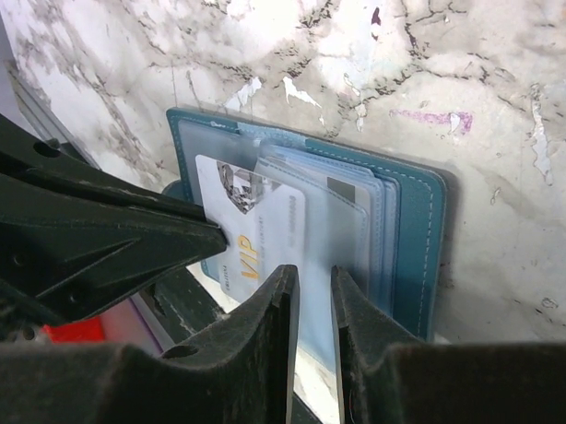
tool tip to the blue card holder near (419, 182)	55 mm.
